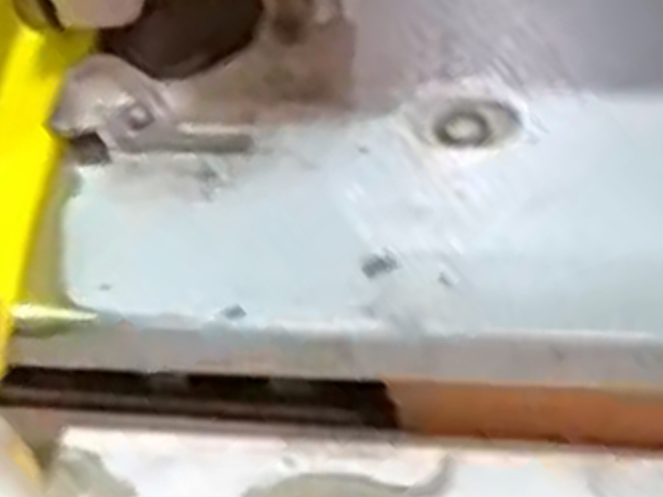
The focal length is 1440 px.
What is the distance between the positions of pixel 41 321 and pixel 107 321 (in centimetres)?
1.7

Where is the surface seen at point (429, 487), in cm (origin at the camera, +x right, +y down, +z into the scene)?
(2.5, 6.1, 36.3)

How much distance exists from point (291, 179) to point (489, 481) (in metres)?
0.092

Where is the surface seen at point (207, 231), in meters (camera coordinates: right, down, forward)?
(-0.031, -0.004, 0.359)

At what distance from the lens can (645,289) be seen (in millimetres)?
334

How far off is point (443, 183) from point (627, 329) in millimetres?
63

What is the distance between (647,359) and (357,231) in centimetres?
7.6

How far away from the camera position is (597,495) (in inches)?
13.99

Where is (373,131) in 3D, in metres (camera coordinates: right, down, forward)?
(0.011, -0.030, 0.375)

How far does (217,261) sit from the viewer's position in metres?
0.351

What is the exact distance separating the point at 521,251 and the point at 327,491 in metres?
0.079

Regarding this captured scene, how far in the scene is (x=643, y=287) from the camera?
335mm

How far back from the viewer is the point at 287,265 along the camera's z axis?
34.8cm

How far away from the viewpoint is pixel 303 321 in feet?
1.107

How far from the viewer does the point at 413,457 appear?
0.370 meters

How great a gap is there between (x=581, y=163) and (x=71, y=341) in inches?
5.29

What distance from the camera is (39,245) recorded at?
363 mm

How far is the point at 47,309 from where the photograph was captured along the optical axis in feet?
1.151
